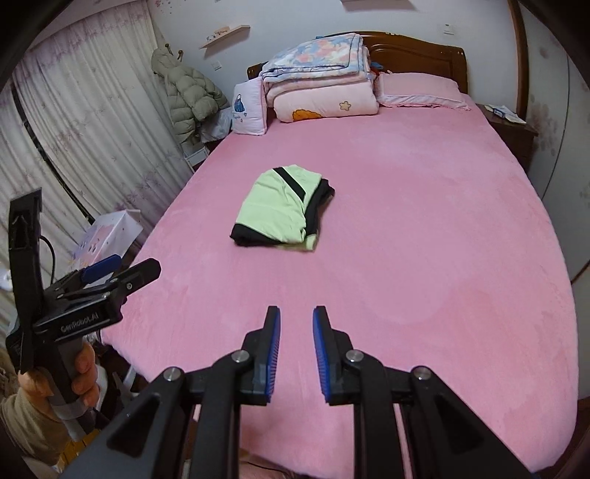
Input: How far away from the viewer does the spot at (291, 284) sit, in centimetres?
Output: 57.9
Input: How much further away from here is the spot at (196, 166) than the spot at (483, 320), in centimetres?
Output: 166.6
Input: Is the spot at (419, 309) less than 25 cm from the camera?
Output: no
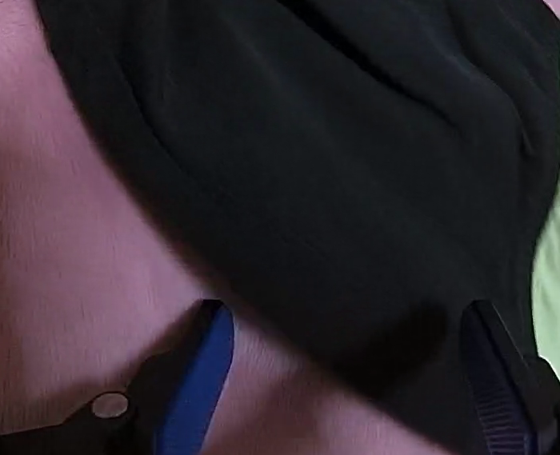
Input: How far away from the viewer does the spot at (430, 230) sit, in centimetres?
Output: 15.1
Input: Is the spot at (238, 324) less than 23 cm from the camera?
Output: yes
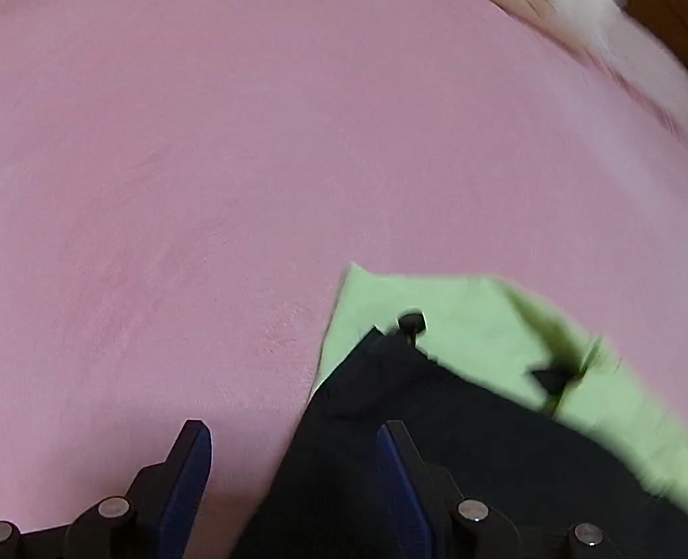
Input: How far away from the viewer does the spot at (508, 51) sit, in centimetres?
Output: 71.1
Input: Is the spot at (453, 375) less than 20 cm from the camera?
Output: no
